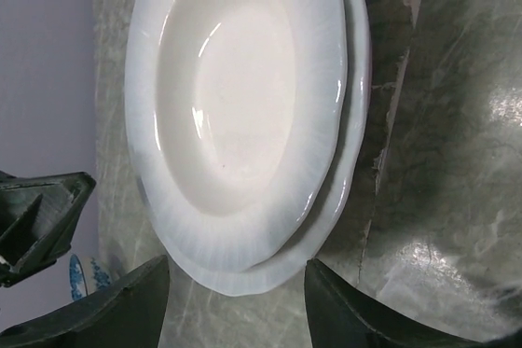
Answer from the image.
The white plate at (235, 83) is located 0.12 meters from the end effector's fingertips.
